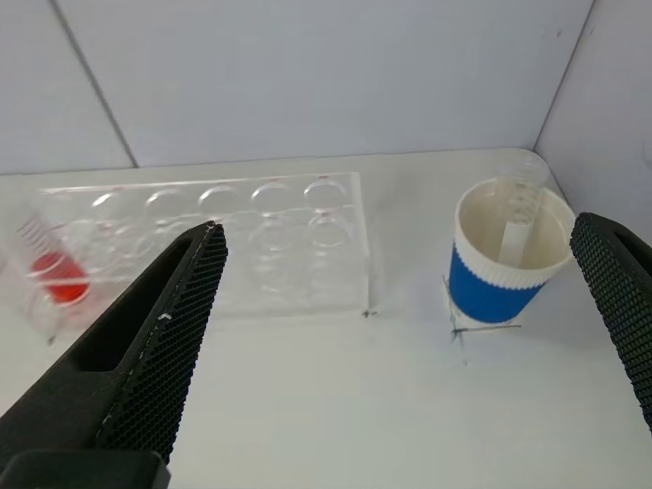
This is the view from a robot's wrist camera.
- nearer item, pixel (x=334, y=63) vs the rack @ (x=261, y=238): the rack @ (x=261, y=238)
- nearer item, pixel (x=554, y=291) vs pixel (x=386, y=412): pixel (x=386, y=412)
- nearer item, pixel (x=509, y=272) vs pixel (x=344, y=138): pixel (x=509, y=272)
